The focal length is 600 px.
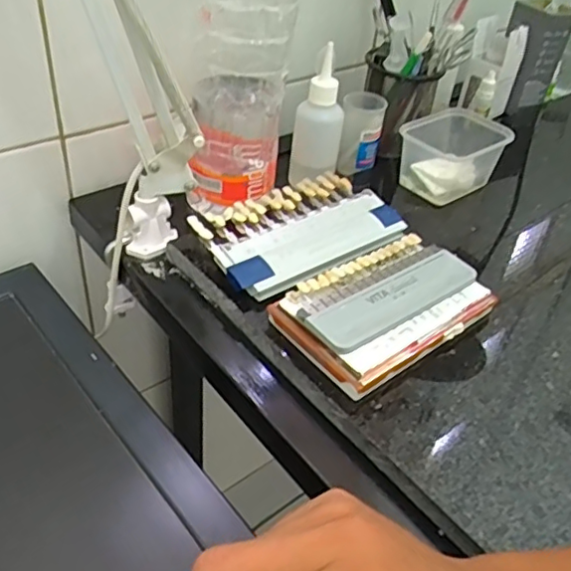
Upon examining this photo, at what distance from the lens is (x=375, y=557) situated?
0.223m

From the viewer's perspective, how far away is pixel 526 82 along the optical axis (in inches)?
31.99

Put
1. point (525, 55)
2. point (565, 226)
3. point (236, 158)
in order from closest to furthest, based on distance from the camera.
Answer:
point (236, 158) → point (525, 55) → point (565, 226)

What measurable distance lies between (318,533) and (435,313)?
24.8cm

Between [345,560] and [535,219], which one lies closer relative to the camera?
[345,560]

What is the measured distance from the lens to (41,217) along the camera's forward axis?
0.598 meters

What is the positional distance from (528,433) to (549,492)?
43mm

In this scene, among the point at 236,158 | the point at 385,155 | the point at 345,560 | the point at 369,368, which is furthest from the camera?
the point at 385,155

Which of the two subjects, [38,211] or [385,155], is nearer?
[38,211]

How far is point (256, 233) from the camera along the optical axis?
0.505 m

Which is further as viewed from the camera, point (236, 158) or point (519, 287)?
point (519, 287)

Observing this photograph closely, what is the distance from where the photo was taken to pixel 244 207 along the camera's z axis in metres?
0.520

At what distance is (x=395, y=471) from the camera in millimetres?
370

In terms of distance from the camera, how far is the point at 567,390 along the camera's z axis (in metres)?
0.425

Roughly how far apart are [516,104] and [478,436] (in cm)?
57.7

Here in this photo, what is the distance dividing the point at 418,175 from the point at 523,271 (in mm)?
1160

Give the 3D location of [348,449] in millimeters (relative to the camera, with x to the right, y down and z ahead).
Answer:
(42, 109, 403)

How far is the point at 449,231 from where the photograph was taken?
1.867ft

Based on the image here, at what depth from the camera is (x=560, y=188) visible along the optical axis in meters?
1.444

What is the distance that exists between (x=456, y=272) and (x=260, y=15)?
250mm

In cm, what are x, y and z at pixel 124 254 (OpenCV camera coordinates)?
(-13.9, -2.7, 52.2)

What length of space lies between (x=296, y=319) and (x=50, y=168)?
30.4cm

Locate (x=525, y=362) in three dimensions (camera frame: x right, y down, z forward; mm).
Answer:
(177, 57, 445)
